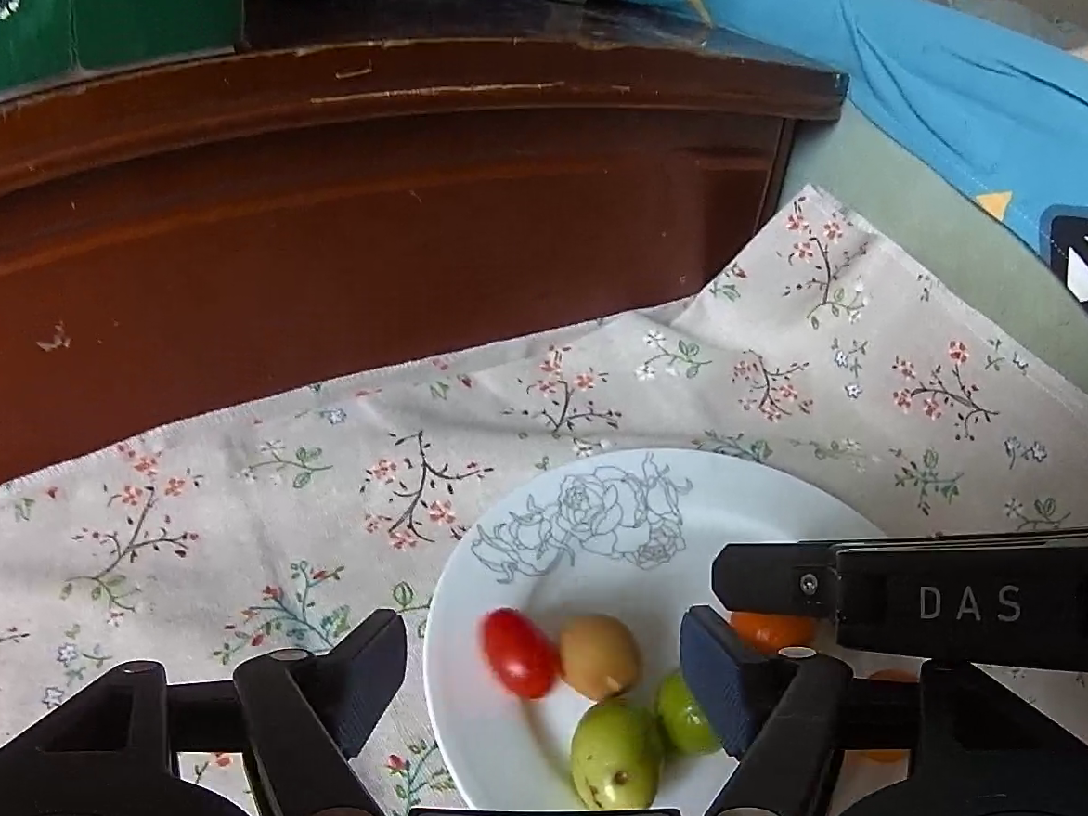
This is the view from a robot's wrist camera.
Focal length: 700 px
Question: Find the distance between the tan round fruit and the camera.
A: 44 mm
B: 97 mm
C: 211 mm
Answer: C

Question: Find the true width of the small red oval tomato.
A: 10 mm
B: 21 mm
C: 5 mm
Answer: B

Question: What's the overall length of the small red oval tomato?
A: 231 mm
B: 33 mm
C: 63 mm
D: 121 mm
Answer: B

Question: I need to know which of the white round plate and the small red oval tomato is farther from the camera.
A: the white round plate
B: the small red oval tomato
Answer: A

